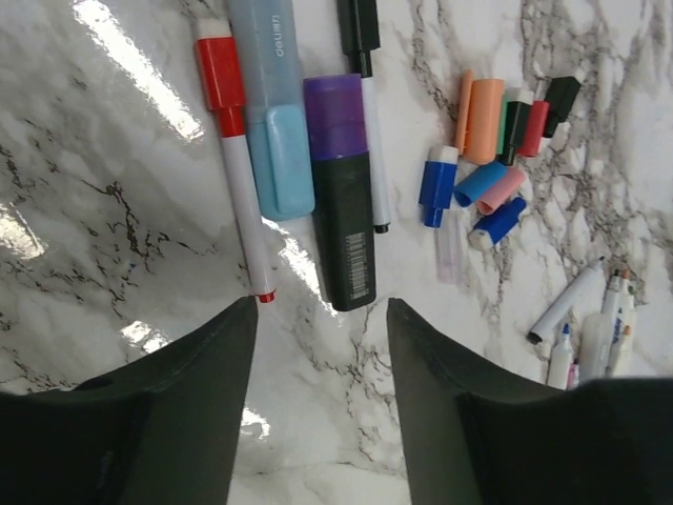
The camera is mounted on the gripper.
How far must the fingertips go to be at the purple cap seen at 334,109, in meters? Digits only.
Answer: 0.080
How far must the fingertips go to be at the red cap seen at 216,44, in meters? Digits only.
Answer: 0.100
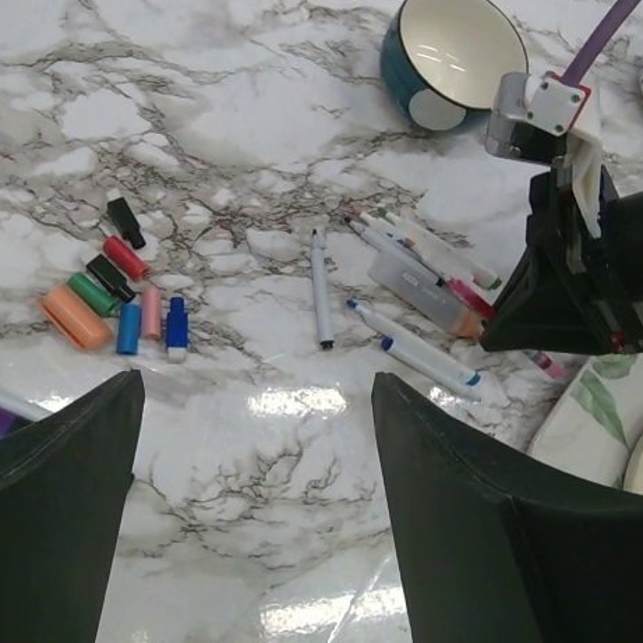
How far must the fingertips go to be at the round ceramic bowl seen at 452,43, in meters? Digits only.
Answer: 0.417
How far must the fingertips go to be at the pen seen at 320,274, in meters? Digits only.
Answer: 0.239
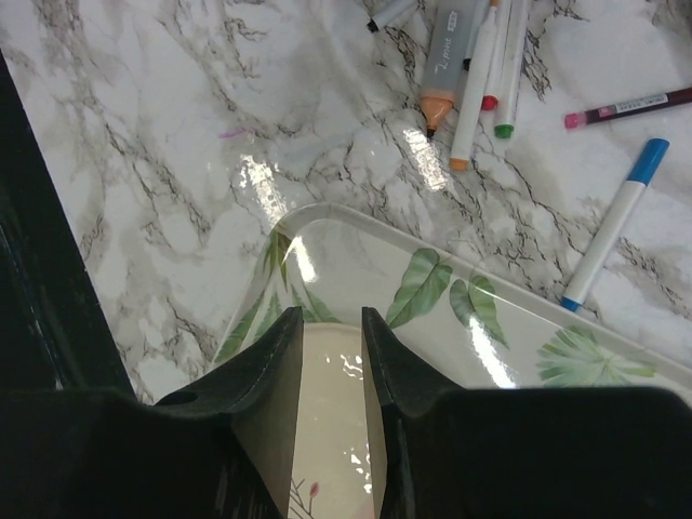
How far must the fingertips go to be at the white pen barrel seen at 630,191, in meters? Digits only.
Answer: 0.233
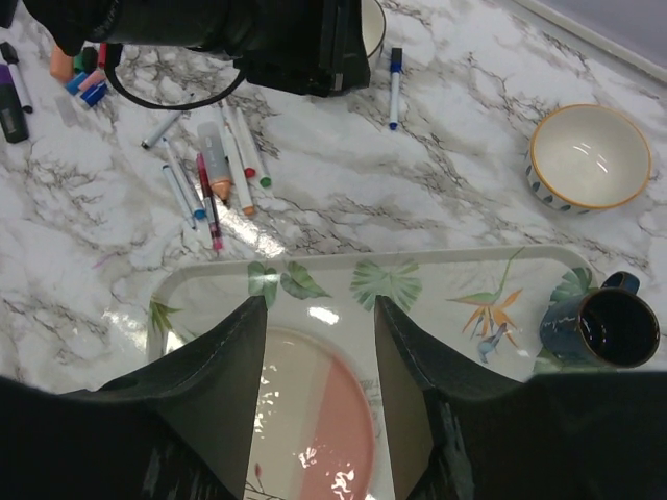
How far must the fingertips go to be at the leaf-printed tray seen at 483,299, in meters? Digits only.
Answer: 0.302
